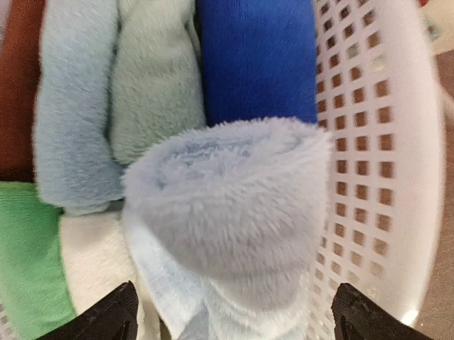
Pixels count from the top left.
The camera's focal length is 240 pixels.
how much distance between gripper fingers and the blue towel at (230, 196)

5.3 cm.

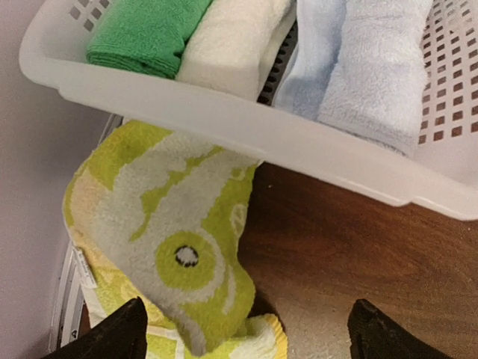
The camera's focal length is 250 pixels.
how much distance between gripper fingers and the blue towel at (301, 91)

12.6 cm.

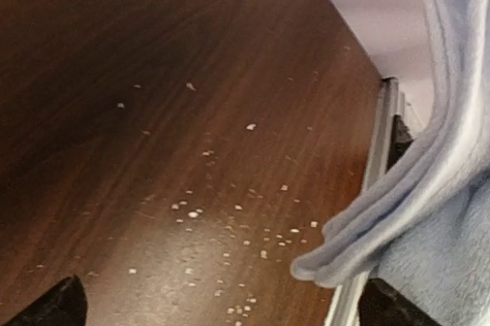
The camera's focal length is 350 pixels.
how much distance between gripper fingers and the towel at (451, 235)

7.3 cm.

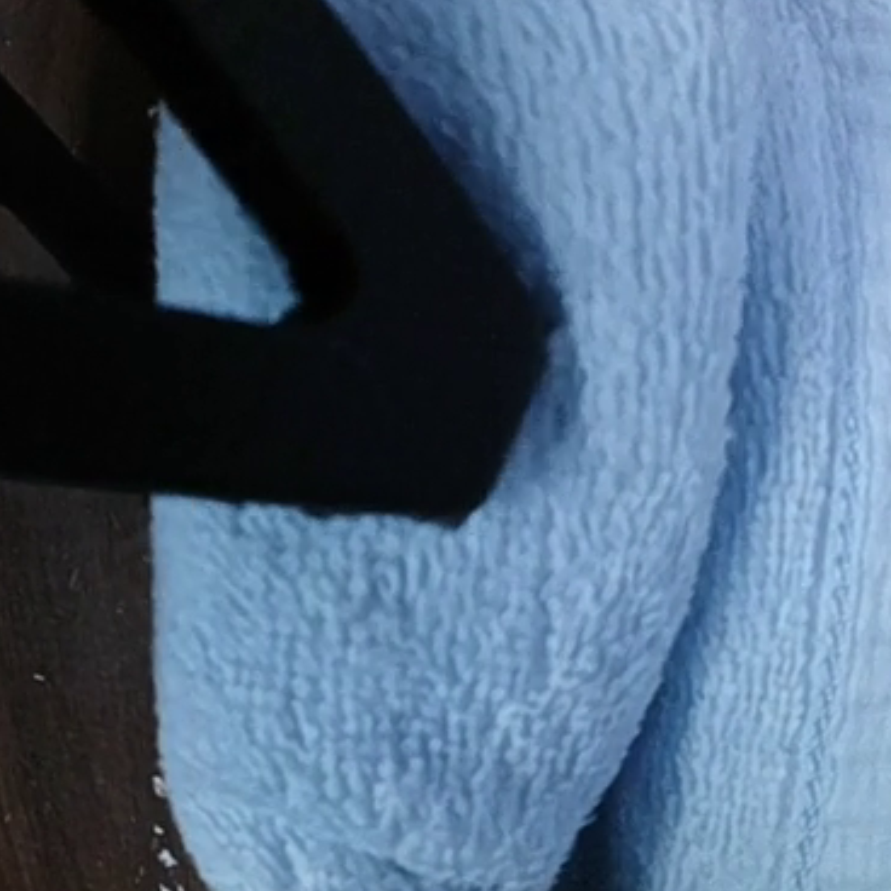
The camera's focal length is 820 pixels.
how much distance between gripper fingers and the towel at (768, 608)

5.8 cm.

